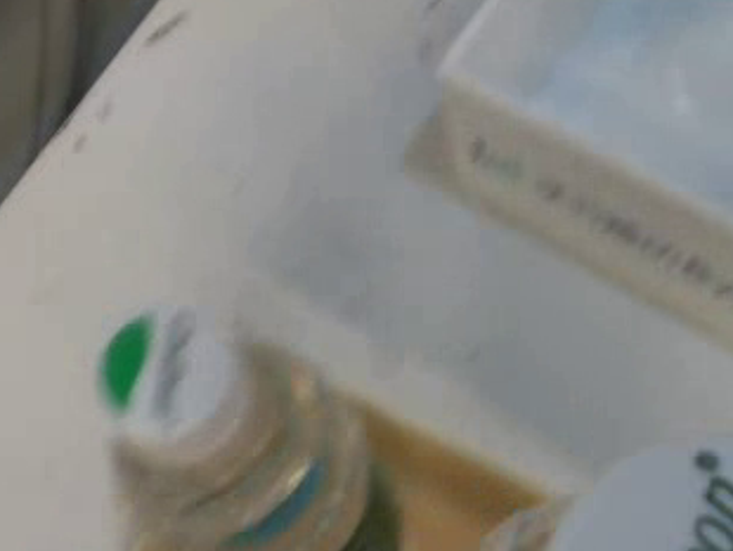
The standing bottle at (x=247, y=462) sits 30 cm from the camera.
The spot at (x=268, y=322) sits 49 cm from the camera.
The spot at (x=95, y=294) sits 51 cm from the camera.
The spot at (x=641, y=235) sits 44 cm from the camera.
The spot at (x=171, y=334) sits 29 cm from the camera.
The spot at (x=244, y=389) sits 29 cm from the camera.
